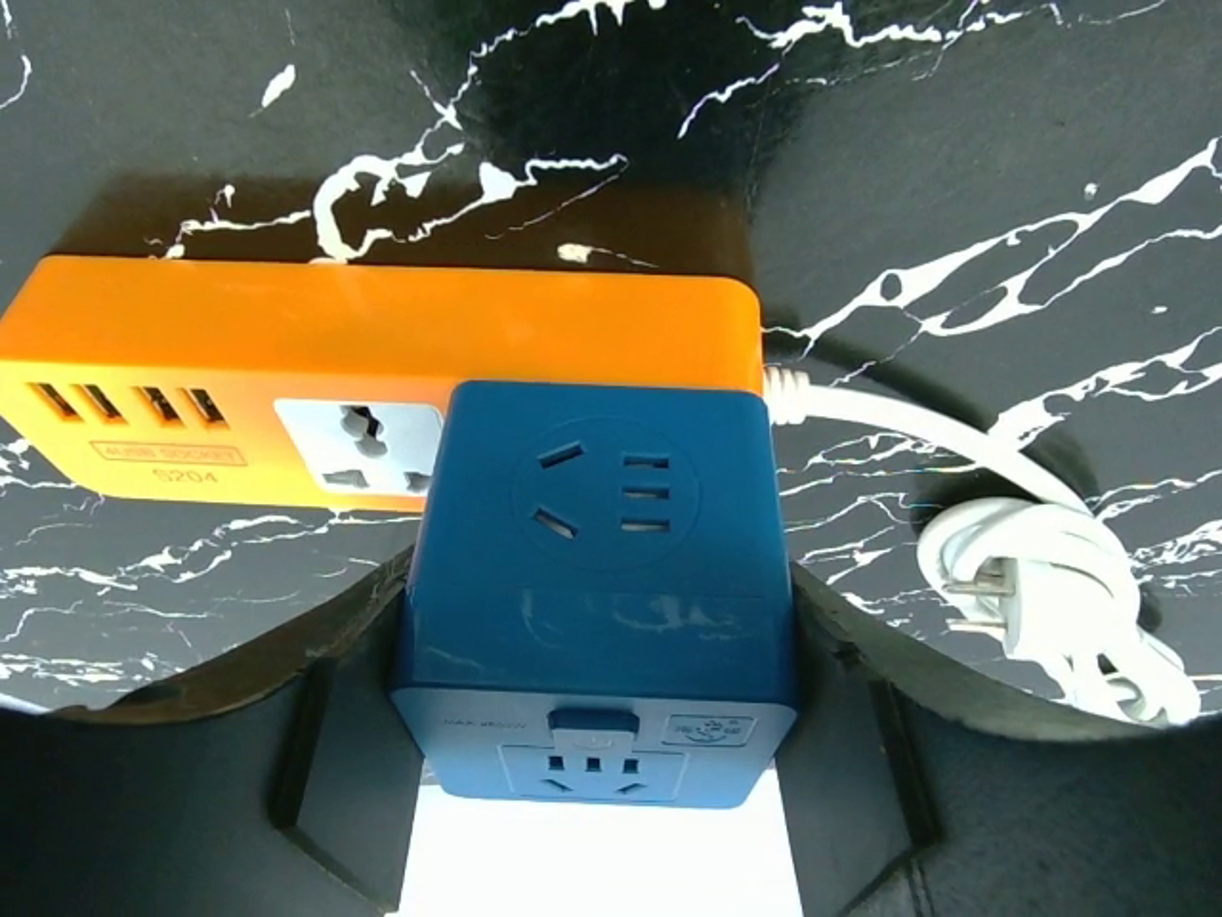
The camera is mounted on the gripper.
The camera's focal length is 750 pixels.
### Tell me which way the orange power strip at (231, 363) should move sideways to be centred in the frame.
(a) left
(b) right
b

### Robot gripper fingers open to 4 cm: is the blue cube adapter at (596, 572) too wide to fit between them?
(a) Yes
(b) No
a

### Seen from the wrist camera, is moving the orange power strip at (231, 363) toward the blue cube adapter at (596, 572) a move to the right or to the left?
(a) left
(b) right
b

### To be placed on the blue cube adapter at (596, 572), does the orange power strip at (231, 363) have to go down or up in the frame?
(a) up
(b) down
b

